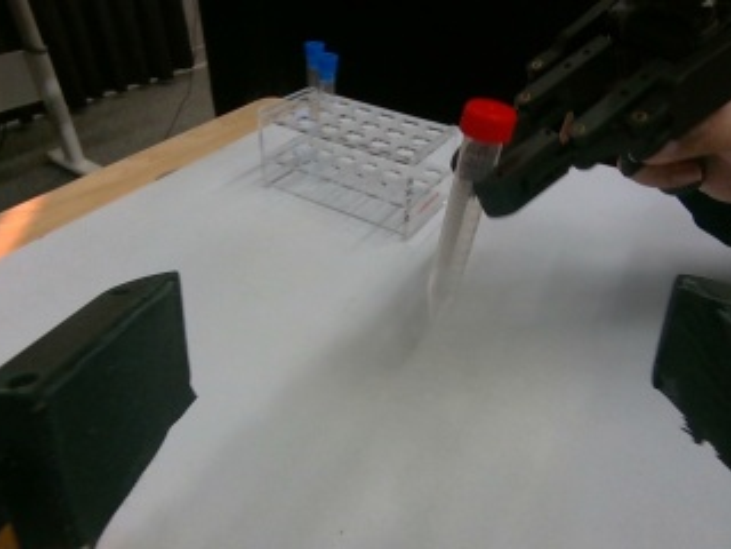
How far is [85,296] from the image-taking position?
1.133 feet

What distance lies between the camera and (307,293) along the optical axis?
355 mm

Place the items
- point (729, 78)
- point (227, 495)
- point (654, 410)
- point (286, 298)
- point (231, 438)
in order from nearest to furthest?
point (729, 78)
point (227, 495)
point (231, 438)
point (654, 410)
point (286, 298)

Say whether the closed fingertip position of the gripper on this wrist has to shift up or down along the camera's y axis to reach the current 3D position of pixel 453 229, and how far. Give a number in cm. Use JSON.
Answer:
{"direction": "up", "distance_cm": 2.8}

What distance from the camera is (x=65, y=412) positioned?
2.39 inches

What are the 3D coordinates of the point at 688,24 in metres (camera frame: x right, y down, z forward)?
(0.132, -0.102, 0.198)

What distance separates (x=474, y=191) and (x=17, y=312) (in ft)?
1.005

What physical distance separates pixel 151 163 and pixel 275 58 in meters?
0.954

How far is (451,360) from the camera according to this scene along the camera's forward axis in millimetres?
311

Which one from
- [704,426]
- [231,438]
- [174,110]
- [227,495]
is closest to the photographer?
[704,426]

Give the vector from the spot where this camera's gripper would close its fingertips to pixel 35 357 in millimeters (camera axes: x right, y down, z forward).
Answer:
(-54, 3, -50)

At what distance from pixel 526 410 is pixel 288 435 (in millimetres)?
135

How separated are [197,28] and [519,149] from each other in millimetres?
2824

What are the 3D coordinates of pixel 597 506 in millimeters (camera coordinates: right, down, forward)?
(114, 114, 241)

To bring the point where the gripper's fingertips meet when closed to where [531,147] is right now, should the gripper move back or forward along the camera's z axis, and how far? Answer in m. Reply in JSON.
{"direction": "forward", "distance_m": 0.094}

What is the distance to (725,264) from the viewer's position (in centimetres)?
40.1

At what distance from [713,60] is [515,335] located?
19.2 centimetres

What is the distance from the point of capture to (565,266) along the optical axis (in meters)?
0.392

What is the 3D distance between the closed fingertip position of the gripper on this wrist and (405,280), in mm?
259

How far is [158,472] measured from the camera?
0.812ft

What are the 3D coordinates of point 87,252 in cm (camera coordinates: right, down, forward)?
(-21.3, -1.7, 38.3)

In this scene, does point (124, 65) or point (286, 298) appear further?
point (124, 65)

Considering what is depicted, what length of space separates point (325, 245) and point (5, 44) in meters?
2.104

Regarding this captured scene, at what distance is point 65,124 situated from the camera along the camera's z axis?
5.349ft

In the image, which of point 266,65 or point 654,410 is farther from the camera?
point 266,65

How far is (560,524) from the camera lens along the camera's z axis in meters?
0.233
